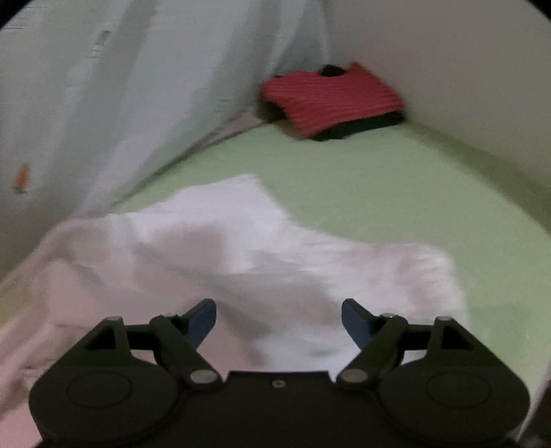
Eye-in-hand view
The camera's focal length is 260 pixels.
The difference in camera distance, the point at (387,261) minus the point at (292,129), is -28.6 centimeters.
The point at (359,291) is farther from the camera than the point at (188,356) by 17.7 centimeters.
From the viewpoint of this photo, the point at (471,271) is 22.5 centimeters away.
